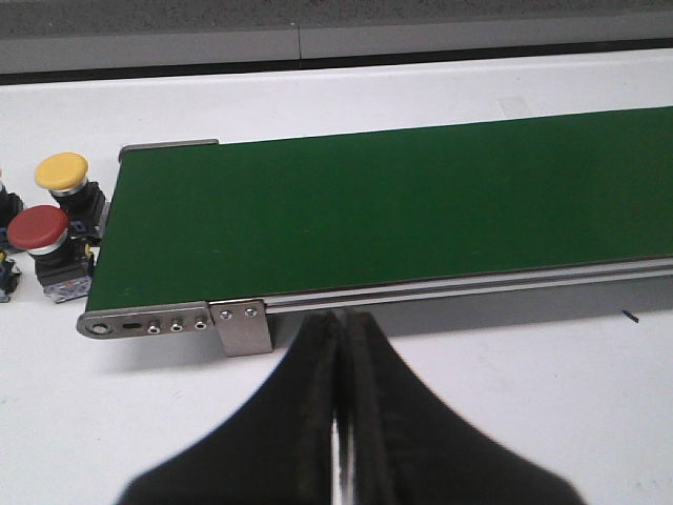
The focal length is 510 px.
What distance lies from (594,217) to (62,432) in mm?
389

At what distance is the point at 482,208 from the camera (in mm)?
371

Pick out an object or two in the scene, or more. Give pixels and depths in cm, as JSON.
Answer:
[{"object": "red button", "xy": [41, 229], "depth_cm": 35.6}, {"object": "yellow button", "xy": [62, 175], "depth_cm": 39.0}]

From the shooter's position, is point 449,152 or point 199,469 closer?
point 199,469

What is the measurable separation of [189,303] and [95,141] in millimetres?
288

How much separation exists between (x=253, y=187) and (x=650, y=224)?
282mm

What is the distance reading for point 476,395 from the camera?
0.36 metres

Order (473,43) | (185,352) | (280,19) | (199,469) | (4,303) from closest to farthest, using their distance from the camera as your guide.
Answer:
(199,469) < (185,352) < (4,303) < (280,19) < (473,43)

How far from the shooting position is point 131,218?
14.56 inches

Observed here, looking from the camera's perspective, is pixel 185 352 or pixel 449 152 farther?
pixel 449 152

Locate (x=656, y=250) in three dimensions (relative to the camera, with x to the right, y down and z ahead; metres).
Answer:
(0.212, 0.014, 0.345)

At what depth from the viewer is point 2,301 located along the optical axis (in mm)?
405

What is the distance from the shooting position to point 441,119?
54.6cm

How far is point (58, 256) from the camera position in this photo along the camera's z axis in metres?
0.37

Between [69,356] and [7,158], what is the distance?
0.809ft

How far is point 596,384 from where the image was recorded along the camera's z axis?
14.18 inches

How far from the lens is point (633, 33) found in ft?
2.01

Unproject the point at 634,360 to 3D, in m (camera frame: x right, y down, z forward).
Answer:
(0.212, 0.094, 0.372)
